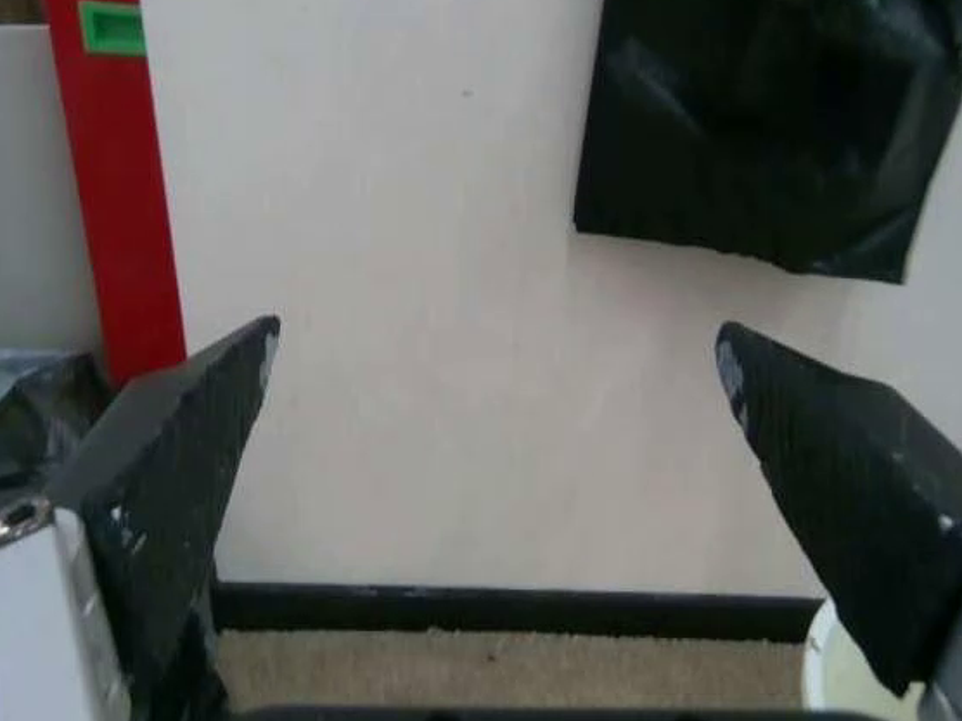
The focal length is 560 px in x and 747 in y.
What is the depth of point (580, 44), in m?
0.475
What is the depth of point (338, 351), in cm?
57.5
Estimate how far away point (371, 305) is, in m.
0.558
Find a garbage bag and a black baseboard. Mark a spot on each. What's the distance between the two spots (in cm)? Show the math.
Garbage bag: pixel (786, 61), depth: about 43.8 cm
Black baseboard: pixel (243, 606), depth: about 68.5 cm
Offset in the image plane: about 66.4 cm
Depth offset = 68.5 - 43.8 = 24.7 cm
Distance = sqrt(offset in the image plane^2 + depth offset^2) = sqrt(66.4^2 + 24.7^2) = 70.8 cm
